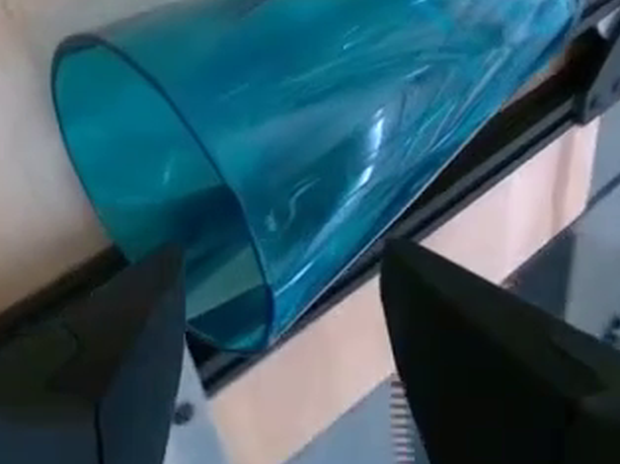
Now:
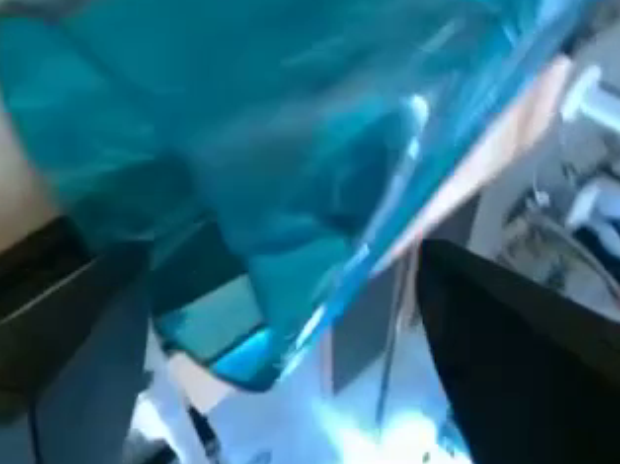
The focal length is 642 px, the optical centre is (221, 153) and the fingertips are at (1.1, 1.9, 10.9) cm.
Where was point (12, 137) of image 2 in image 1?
[67, 167]
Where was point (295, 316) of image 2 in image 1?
[283, 273]
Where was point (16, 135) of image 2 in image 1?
[70, 164]
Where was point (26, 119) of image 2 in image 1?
[79, 148]
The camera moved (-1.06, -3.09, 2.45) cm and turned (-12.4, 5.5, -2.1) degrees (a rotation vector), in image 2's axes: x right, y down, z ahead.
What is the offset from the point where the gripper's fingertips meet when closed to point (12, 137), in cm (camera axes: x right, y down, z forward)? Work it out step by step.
In image 1: (67, 167)
Lens distortion: small
With the camera's turn undone = (67, 167) rotated by (12.4, -5.5, 2.1) degrees = (-2, 18)
Shift in y = 18 − 137 = -119 px
Pixels from centre = 18 − 153 = -135 px
Depth = (focal length × move down − pixels from centre × move ahead) ÷ shift = (642 × (-3.09) − (-135) × 2.45) ÷ (-119) = (-1983.78 − (-330.75)) ÷ (-119) = -1653.03 ÷ (-119) = 13.9 cm
Right of the camera = (x − centre x) × depth ÷ focal length = (12 − 221) × 13.9 ÷ 642 = -4.5 cm
Down from the camera = (y − centre y) × depth ÷ focal length = (137 − 153) × 13.9 ÷ 642 = -0.3 cm
From the fingertips = (right, down, depth) − fingertips = (-4.5, -0.3, 13.9) − (1.1, 1.9, 10.9) = (-5.6, -2.2, 3.0) cm
Between the fingers? no
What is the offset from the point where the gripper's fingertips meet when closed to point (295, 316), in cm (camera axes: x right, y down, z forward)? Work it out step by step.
In image 1: (283, 273)
Lens distortion: small
With the camera's turn undone = (283, 273) rotated by (12.4, -5.5, 2.1) degrees = (219, 133)
Shift in y = 133 − 316 = -183 px
Pixels from centre = 133 − 153 = -20 px
Depth = (focal length × move down − pixels from centre × move ahead) ÷ shift = (642 × (-3.09) − (-20) × 2.45) ÷ (-183) = (-1983.78 − (-49)) ÷ (-183) = -1934.78 ÷ (-183) = 10.6 cm
Right of the camera = (x − centre x) × depth ÷ focal length = (295 − 221) × 10.6 ÷ 642 = 1.2 cm
Down from the camera = (y − centre y) × depth ÷ focal length = (316 − 153) × 10.6 ÷ 642 = 2.7 cm
From the fingertips = (right, down, depth) − fingertips = (1.2, 2.7, 10.6) − (1.1, 1.9, 10.9) = (0.1, 0.8, -0.3) cm
Between the fingers? yes
